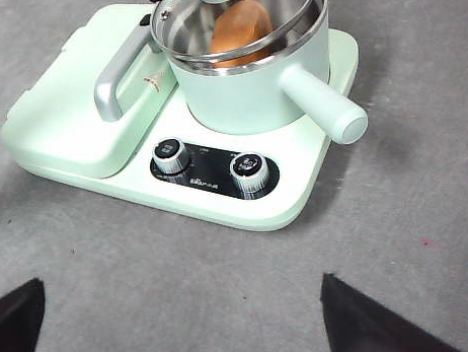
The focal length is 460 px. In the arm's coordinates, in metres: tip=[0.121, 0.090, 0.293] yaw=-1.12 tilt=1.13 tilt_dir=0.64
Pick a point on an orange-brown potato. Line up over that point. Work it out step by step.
Orange-brown potato: pixel (242, 28)
Spot straight below the gripper: below the picture
Offset right in the picture ≈ 0.010 m
Offset up in the picture ≈ 0.326 m
Picture right, in the arm's axes = (cos(yaw), sin(yaw)) = (cos(-1.12), sin(-1.12)) = (0.436, -0.900)
Picture up, in the arm's axes = (-sin(yaw), cos(yaw)) = (0.900, 0.436)
Move = offset right × picture right + offset up × picture up = 0.010 × (0.436, -0.900) + 0.326 × (0.900, 0.436) = (0.298, 0.133) m
Goal = tip + move = (0.121, 0.090) + (0.298, 0.133) = (0.419, 0.223) m
Distance to move = √(0.298² + 0.133²) = 0.326 m
Already lined up (within 0.02 m)? 0.326 ≥ 0.02, so no
